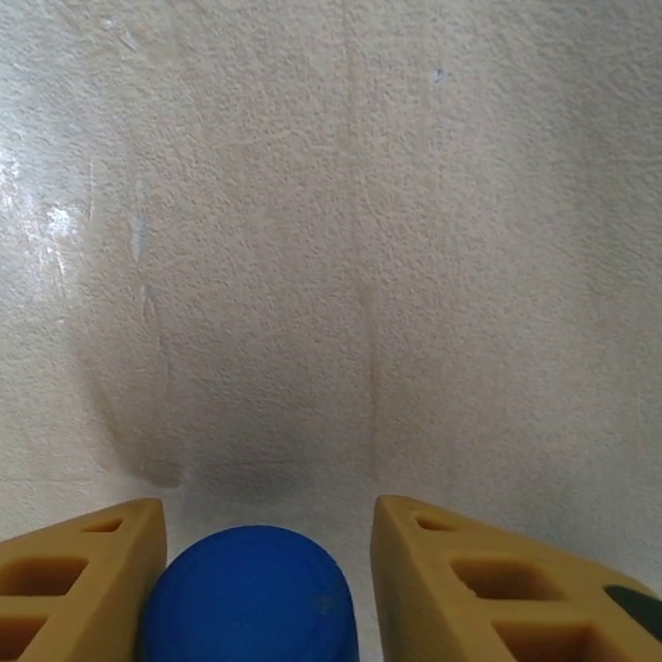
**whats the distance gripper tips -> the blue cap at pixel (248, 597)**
0.019 metres.

